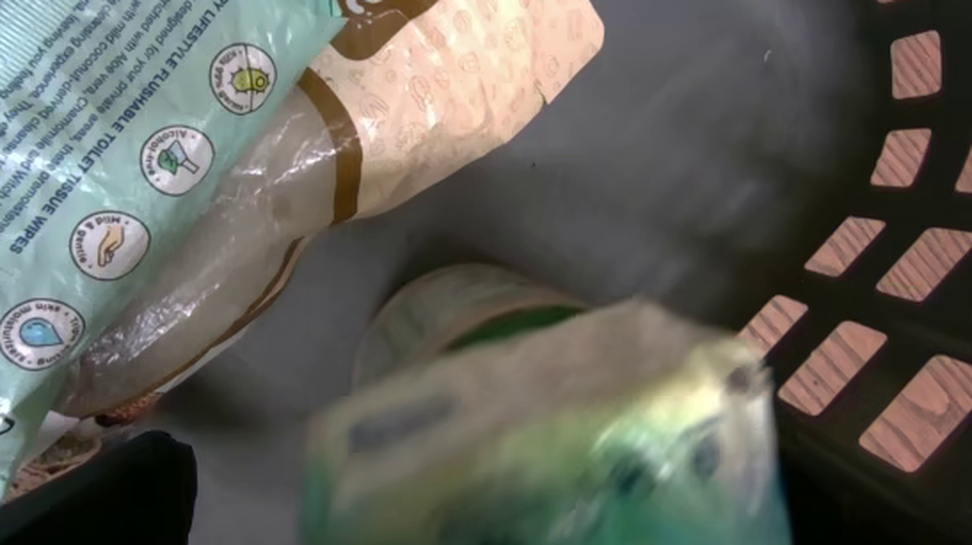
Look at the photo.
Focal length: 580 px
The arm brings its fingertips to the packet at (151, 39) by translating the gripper 0.05 meters left, 0.06 meters up and 0.04 meters forward.
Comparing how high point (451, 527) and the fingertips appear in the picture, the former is lower.
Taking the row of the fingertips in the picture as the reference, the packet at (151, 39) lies above it.
